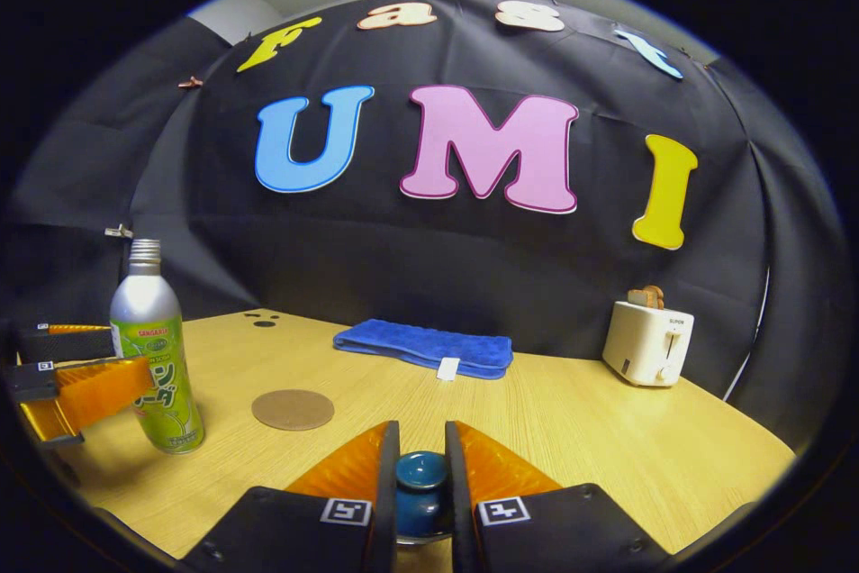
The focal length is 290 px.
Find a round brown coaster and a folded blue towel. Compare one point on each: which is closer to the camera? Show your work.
Round brown coaster: pixel (293, 409), depth ≈ 29.9 cm
Folded blue towel: pixel (426, 345), depth ≈ 61.7 cm
Depths: 29.9 < 61.7
Closer: round brown coaster
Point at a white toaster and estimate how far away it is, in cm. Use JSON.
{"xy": [646, 343], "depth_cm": 42.5}
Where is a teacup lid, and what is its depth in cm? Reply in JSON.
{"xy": [420, 473], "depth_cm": 9.6}
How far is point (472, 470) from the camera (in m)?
0.091
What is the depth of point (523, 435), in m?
0.299
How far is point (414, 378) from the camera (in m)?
0.474
